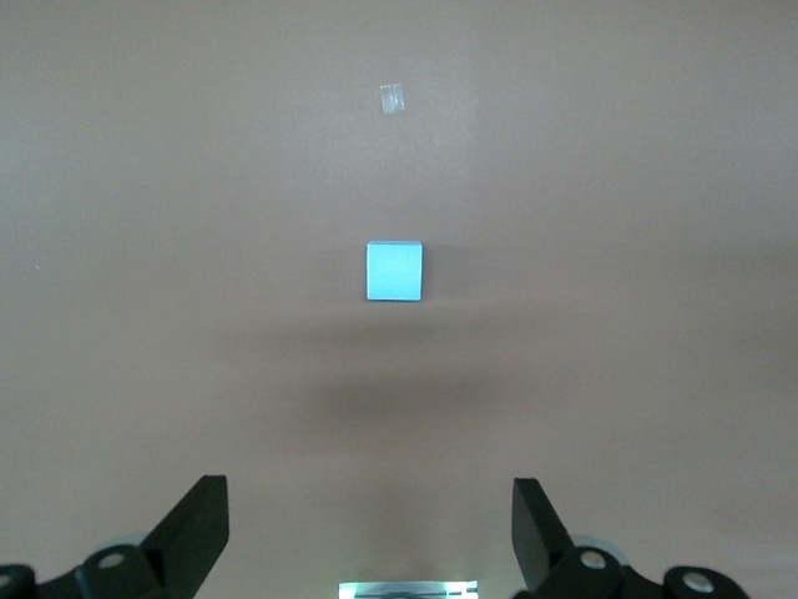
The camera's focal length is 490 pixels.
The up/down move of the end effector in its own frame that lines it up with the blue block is 0.076m up.
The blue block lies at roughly 0.530m from the camera.
